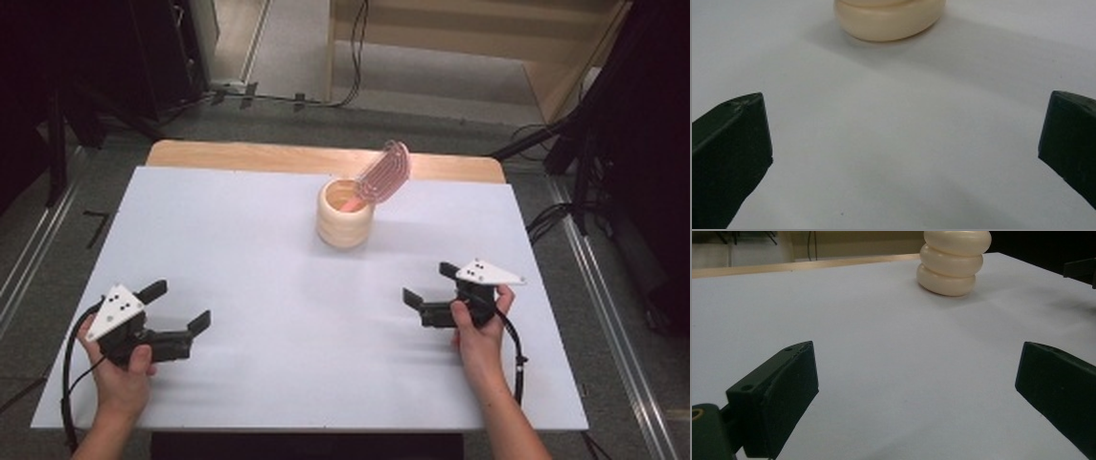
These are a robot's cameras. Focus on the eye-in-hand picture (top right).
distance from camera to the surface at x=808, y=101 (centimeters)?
19.7 centimeters.
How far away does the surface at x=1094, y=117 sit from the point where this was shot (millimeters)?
73 millimeters.
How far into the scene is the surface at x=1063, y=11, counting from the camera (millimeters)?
231 millimeters.
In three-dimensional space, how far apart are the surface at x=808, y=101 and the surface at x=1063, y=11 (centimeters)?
22.2 centimeters.
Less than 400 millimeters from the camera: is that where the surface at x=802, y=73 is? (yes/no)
Yes.
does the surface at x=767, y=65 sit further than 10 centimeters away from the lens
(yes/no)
Yes.
